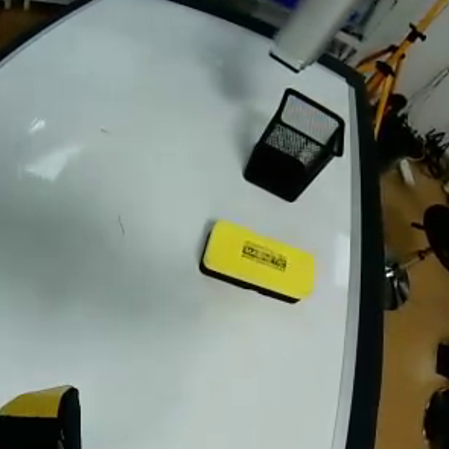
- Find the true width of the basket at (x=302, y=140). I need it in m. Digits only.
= 0.071
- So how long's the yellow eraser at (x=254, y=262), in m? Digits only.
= 0.110
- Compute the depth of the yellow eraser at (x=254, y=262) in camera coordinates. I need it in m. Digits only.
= 0.299
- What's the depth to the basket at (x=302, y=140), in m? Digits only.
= 0.303
